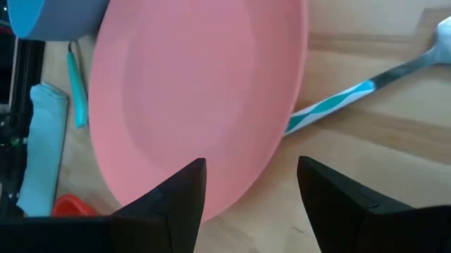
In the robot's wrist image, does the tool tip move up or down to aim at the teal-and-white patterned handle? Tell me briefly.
Up, in the image.
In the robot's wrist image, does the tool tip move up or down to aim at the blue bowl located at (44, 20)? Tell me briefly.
Up, in the image.
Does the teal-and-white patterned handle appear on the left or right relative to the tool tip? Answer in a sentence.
That's right.
